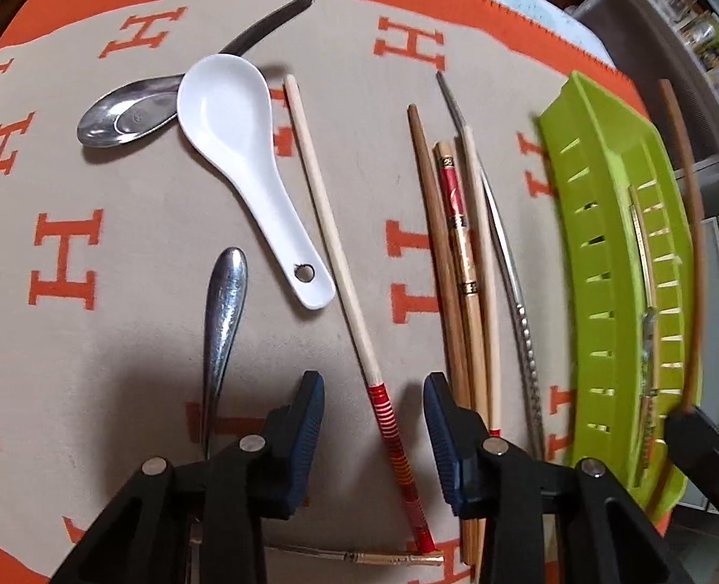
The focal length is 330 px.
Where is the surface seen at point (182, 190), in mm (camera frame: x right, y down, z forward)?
(-75, -43, 123)

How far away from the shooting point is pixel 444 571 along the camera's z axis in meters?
0.124

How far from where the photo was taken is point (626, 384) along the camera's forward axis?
12.1 centimetres

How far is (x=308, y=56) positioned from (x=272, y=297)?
0.432 feet

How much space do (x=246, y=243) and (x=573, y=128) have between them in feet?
0.623

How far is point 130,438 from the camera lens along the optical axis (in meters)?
0.104

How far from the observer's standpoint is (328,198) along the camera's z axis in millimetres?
138

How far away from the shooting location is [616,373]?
0.129 meters

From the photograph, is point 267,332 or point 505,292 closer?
point 267,332

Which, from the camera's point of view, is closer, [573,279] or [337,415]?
[337,415]

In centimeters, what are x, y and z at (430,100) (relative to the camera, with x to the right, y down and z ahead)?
(3.8, -10.6, 15.9)

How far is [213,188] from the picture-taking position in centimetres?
12.6

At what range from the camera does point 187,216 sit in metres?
0.122

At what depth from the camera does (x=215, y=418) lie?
0.114 m

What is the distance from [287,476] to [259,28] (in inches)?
6.73

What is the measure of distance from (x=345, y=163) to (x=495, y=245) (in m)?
0.082

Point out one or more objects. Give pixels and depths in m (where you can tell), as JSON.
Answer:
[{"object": "white ceramic spoon", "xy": [241, 148], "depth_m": 0.124}, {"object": "fork", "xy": [224, 311], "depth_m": 0.121}, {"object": "orange-and-beige cloth", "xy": [67, 256]}, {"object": "thin brass-tipped utensil", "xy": [389, 558], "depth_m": 0.117}, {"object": "metal spoon", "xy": [121, 113], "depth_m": 0.109}]
